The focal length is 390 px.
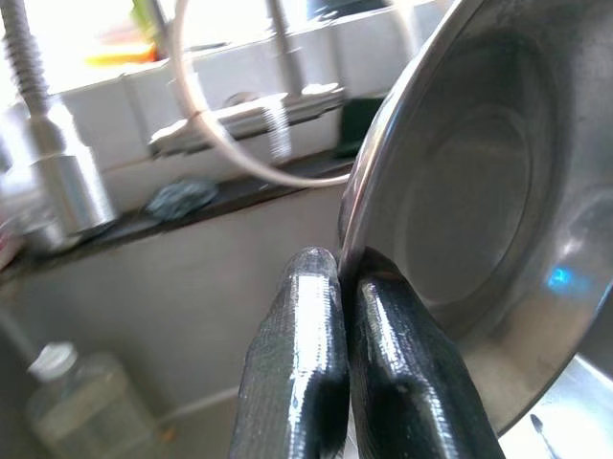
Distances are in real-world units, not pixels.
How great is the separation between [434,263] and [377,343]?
0.313 feet

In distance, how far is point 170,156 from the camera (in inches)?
13.87

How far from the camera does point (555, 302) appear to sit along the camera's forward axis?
178mm

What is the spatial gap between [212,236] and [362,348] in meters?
0.32

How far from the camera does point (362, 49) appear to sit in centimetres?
38.6

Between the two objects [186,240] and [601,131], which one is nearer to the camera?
[601,131]

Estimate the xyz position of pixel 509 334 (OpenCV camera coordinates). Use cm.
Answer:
(9.3, 4.9, 17.7)

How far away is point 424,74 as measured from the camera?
70 mm

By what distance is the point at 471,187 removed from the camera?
0.15m

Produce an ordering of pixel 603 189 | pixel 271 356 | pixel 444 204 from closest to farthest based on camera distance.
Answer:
1. pixel 271 356
2. pixel 444 204
3. pixel 603 189

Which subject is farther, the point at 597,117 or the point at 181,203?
the point at 181,203

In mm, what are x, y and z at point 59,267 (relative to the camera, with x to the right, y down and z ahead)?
(-226, 35, 342)

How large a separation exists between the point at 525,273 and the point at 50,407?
1.253 ft

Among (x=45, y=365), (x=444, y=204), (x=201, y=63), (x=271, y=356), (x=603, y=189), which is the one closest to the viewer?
(x=271, y=356)

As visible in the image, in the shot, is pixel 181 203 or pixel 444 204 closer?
pixel 444 204

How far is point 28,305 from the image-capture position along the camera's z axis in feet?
1.14

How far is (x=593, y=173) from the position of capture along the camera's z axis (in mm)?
168

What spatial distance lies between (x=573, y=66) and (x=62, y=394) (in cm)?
41.7

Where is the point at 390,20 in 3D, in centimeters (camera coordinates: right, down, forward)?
(8.3, -21.7, 39.3)

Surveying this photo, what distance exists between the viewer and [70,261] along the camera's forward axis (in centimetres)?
34.3

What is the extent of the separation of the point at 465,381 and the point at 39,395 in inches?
15.48

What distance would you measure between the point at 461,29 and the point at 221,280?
0.36 metres

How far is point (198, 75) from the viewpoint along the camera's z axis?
14.54 inches
